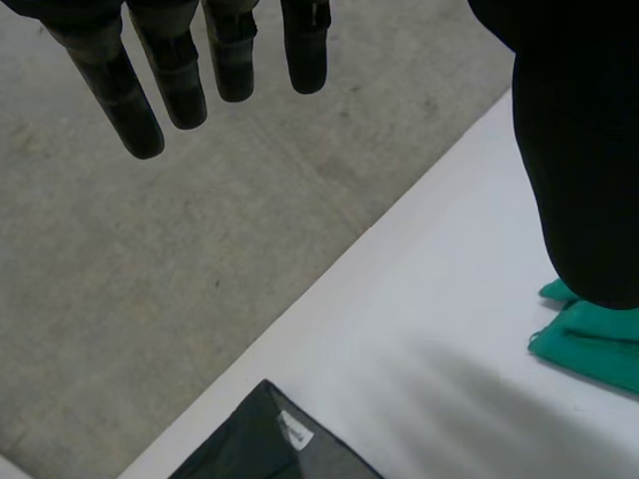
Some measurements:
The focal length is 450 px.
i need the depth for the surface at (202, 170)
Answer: about 24.8 inches
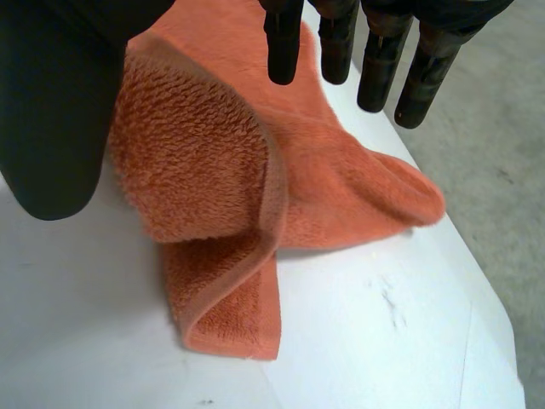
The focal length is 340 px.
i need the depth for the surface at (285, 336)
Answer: about 7.4 inches
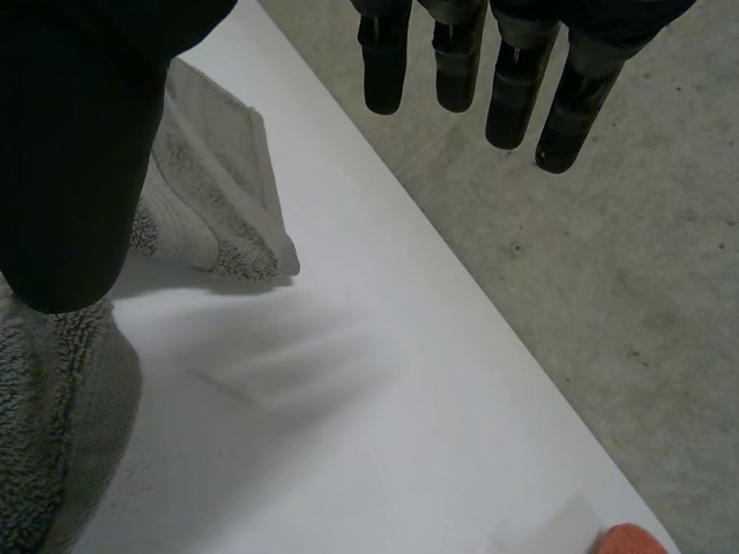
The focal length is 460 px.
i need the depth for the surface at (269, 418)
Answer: about 9.4 inches
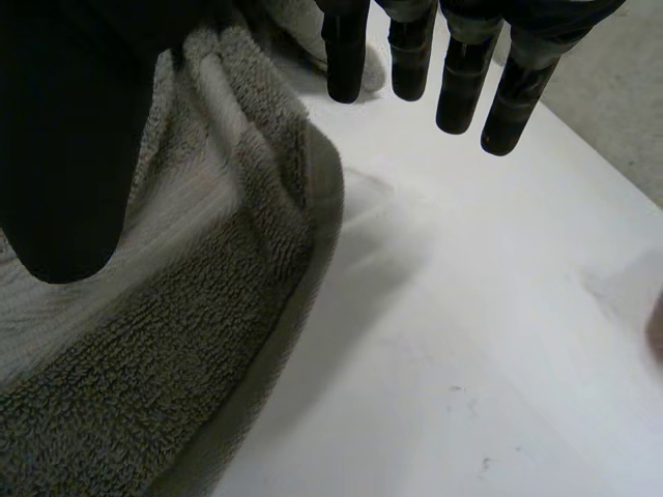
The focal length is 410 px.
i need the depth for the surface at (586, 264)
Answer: about 13.8 inches
